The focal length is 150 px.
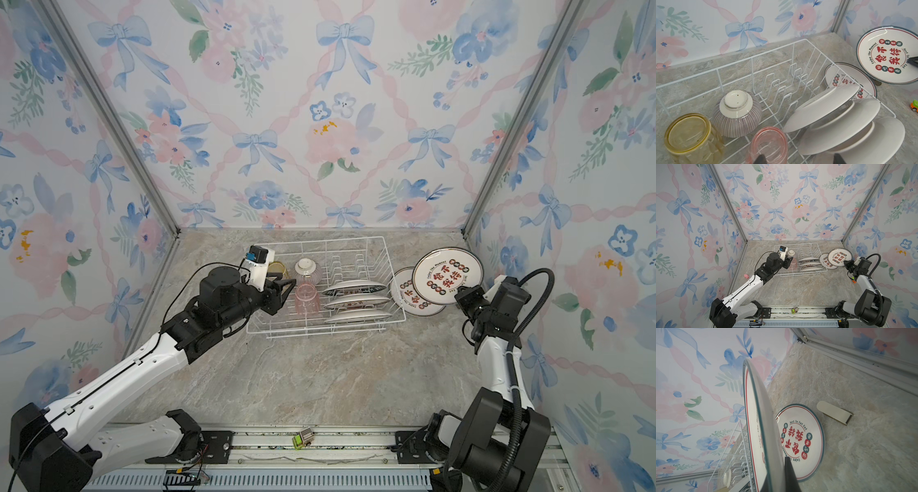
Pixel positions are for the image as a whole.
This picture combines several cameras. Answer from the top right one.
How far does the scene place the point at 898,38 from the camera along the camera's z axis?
432 millimetres

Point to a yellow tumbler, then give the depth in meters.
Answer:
[692, 142], 0.250 meters

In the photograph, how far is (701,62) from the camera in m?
0.507

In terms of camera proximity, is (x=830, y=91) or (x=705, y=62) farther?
(x=705, y=62)

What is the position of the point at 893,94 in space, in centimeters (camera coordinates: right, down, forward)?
(42.0, 4.5, 55.6)

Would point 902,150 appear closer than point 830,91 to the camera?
No

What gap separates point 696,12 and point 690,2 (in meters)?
0.028

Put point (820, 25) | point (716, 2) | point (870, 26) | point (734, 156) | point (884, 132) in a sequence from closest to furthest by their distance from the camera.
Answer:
point (884, 132)
point (734, 156)
point (716, 2)
point (870, 26)
point (820, 25)

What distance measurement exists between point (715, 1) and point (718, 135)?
0.359 metres

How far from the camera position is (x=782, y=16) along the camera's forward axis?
608 millimetres

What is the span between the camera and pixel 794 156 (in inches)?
14.33

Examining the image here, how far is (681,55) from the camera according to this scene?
1.636ft

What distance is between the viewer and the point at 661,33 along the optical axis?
0.435 metres

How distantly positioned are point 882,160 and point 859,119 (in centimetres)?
6.2

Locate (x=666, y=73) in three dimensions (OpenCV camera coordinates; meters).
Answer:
(-0.343, -0.025, 0.462)

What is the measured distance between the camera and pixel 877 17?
63.1 cm

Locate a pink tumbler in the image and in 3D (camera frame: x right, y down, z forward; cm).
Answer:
(769, 147), at (-2.7, 10.3, 26.3)

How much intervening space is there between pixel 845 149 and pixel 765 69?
0.358 meters

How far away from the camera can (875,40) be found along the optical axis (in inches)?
18.20

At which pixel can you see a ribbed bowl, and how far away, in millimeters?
(737,112), 333 millimeters
